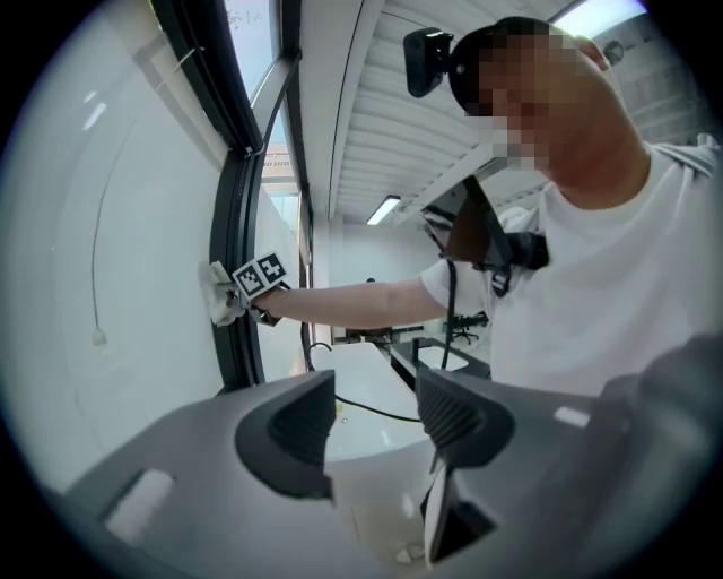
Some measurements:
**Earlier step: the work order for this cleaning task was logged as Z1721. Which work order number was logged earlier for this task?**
Z1721

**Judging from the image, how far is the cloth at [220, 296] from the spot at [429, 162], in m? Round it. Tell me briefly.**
2.2 m

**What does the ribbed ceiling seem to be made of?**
Corrugated metal panels

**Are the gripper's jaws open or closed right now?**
The gripper's jaws are open.

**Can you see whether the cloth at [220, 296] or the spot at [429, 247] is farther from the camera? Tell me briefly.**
The spot at [429, 247], by depth.

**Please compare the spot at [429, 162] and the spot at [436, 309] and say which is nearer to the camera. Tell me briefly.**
I'd say the spot at [436, 309].

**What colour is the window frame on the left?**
The window frame is black.

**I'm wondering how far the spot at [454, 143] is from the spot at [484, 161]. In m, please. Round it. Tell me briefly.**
About 0.5 m.

